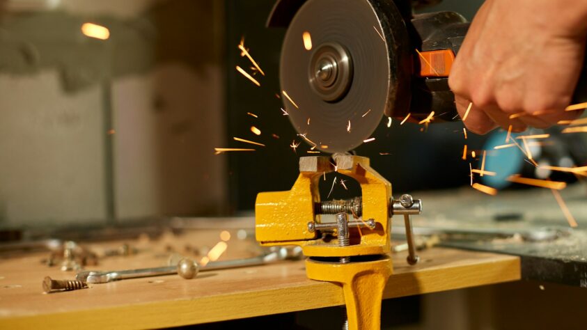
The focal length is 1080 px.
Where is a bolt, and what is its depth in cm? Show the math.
Location: (61, 284)
Edge pixels: (42, 284), (87, 286)
Size in the image = √((87 - 42)² + (286 - 284)²) = 45 px
Real size ≈ 3.1 cm
Depth = focal length · real size / size in the image = 1080 · 3.1 / 45 = 74.4 cm
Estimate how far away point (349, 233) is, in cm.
76.7
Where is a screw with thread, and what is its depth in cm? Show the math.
Location: (339, 207)
Edge pixels: (315, 208), (361, 206)
Size in the image = √((361 - 315)² + (208 - 206)²) = 46 px
Real size ≈ 3.3 cm
Depth = focal length · real size / size in the image = 1080 · 3.3 / 46 = 77.5 cm
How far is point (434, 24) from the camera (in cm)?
77.3
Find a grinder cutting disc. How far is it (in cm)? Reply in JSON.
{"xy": [335, 70], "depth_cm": 77.1}
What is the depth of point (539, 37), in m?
0.657
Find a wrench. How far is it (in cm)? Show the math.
Location: (174, 269)
Edge pixels: (76, 278), (300, 254)
Size in the image = √((300 - 76)² + (278 - 254)²) = 225 px
Real size ≈ 16.9 cm
Depth = focal length · real size / size in the image = 1080 · 16.9 / 225 = 81.1 cm
